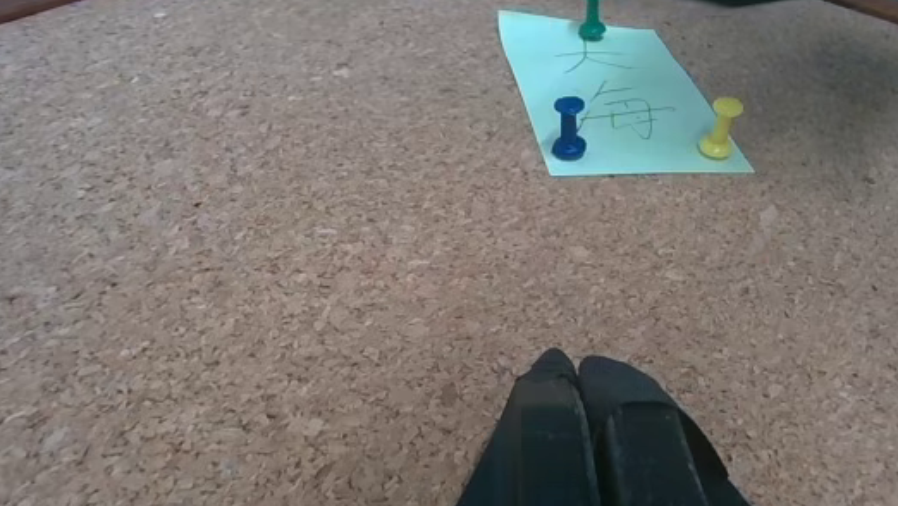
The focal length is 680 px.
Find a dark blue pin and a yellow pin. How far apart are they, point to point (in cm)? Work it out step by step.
Dark blue pin: at (568, 147), depth ~ 15.7 cm
Yellow pin: at (714, 145), depth ~ 16.5 cm
Difference across the image ~ 3.6 cm
Depth difference = 16.5 - 15.7 = 0.8 cm
Distance = sqrt(difference across the image**2 + depth difference**2) = sqrt(3.6**2 + 0.8**2) = 3.7 cm
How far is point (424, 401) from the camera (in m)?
0.108
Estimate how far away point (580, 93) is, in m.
0.180
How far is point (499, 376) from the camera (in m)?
0.114
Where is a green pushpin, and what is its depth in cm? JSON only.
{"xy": [592, 30], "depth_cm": 20.1}
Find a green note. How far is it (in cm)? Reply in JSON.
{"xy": [645, 119], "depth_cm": 17.5}
